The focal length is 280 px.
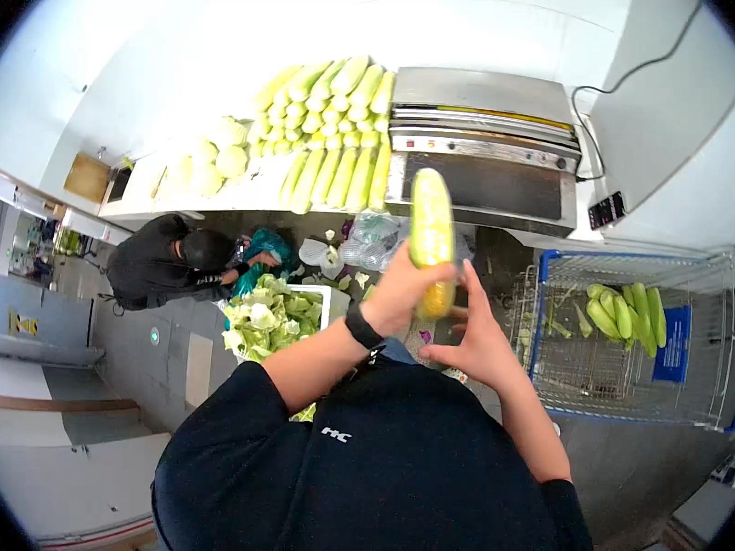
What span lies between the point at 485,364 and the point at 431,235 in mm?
173

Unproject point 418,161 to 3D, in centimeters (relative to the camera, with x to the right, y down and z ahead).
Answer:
(12.6, -27.9, 64.5)

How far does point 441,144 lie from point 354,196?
10.84 inches

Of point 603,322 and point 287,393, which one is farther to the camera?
point 603,322

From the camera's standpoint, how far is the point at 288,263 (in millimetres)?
1695

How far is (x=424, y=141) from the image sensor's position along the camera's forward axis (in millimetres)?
644

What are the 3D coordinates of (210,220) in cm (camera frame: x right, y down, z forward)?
(-76.3, -26.6, 119.3)

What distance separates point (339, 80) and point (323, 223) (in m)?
1.215

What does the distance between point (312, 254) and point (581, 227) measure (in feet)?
4.451

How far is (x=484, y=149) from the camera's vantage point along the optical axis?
0.595 metres

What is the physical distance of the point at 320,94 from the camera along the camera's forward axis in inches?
24.77

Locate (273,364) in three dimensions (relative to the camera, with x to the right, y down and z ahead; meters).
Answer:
(-0.129, 0.120, 0.355)

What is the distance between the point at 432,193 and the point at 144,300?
4.674ft

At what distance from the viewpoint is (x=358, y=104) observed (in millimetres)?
651

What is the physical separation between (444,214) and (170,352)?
245.9 cm

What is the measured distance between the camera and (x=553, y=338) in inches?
32.59

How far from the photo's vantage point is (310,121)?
2.483ft

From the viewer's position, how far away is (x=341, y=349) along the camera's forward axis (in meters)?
0.369

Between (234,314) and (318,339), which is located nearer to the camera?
(318,339)

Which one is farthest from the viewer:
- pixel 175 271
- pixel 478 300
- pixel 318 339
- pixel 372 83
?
pixel 175 271

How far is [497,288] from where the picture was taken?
136.7 centimetres

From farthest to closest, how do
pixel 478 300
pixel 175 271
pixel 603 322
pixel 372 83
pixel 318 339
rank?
1. pixel 175 271
2. pixel 603 322
3. pixel 372 83
4. pixel 318 339
5. pixel 478 300

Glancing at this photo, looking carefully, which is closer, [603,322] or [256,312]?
[603,322]
